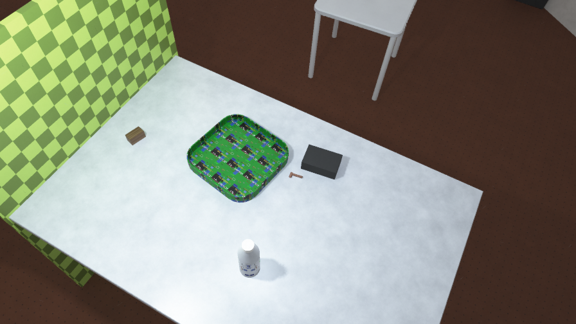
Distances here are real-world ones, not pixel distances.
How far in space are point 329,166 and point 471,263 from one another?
37.43 inches

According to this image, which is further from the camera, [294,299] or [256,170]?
[256,170]

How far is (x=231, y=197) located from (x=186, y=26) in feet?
5.606

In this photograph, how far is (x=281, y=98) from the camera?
2.316 m

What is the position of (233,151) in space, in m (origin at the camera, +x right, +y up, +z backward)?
(-0.174, 0.034, -1.365)

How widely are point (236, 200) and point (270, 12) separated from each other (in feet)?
5.928

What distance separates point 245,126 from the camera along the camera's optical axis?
56.06 inches

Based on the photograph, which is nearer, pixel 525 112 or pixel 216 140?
pixel 216 140

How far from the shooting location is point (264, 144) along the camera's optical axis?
4.544 ft

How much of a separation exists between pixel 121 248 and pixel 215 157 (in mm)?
382

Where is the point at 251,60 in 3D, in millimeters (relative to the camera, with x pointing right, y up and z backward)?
(-210, 585, -2467)

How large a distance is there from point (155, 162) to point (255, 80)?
3.844ft

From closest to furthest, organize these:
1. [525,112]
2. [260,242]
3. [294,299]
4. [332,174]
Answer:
1. [294,299]
2. [260,242]
3. [332,174]
4. [525,112]

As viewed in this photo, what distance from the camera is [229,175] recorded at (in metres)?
1.314

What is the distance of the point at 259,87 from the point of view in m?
2.353

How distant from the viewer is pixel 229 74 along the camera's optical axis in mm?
2400

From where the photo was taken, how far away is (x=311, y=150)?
1337mm

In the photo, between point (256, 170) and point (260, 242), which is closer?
point (260, 242)

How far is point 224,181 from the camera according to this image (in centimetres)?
130.2

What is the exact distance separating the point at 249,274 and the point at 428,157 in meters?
1.337

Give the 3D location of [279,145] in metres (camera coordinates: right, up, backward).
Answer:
(-0.028, 0.053, -1.386)

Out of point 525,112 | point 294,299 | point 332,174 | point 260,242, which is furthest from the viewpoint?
point 525,112

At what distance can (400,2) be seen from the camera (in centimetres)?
208.5
